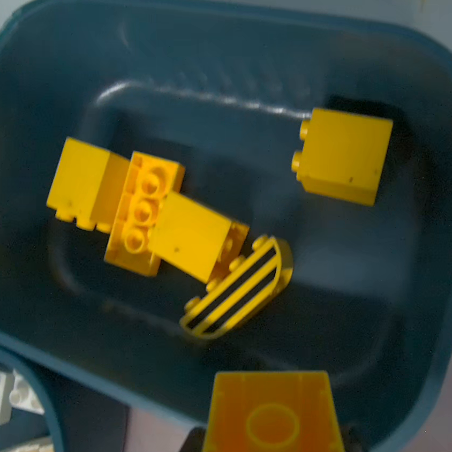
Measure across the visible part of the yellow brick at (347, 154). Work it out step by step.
True size ≈ 4.0 cm
Opposite edges: (303, 145), (383, 163)
Size in pixels = √((383 - 303)² + (163 - 145)²) = 82 px
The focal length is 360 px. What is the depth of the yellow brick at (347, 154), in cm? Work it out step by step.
Distance = focal length · true size / size in pixels = 360 · 4.0 / 82 = 17.6 cm
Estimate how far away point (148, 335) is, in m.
0.21
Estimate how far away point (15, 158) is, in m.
0.21
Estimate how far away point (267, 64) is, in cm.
19.1
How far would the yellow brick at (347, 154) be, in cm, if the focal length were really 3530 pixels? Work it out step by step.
Distance = focal length · true size / size in pixels = 3530 · 4.0 / 82 = 172.2 cm
